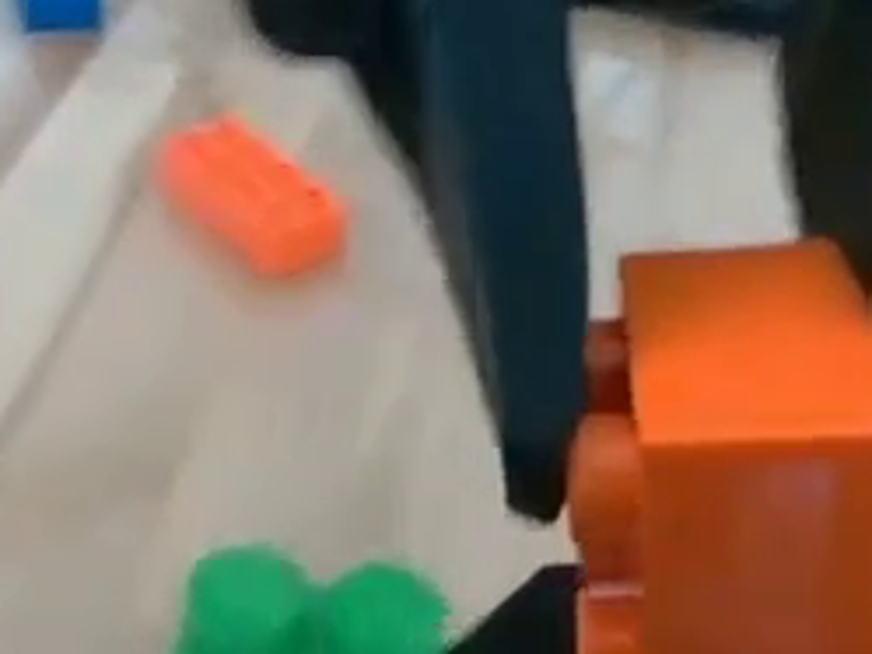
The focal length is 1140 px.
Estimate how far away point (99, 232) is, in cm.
38.2
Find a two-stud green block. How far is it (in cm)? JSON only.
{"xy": [295, 648], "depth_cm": 26.0}
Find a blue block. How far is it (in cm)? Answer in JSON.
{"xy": [54, 19], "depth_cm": 45.6}
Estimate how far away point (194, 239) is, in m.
0.388
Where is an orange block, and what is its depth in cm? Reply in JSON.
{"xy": [243, 194], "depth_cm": 38.0}
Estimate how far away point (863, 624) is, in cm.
7.7
